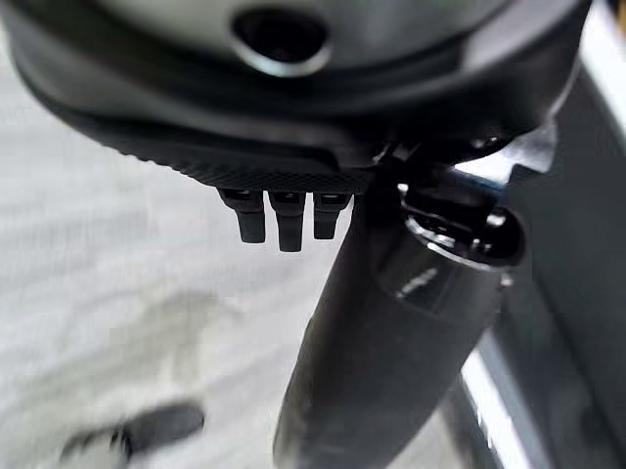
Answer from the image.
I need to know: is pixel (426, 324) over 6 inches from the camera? No
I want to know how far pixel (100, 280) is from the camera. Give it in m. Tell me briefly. In camera coordinates, pixel (100, 280) has a depth of 0.516 meters.
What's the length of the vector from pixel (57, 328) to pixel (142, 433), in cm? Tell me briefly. The 3D distance between pixel (57, 328) and pixel (142, 433) comes to 21.8 centimeters.
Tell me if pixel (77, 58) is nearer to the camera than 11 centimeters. Yes
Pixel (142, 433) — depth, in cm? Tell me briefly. The camera is separated from pixel (142, 433) by 48.1 centimeters.
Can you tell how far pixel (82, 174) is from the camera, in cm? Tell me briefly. Along the camera's viewing axis, pixel (82, 174) is 54.5 centimeters out.
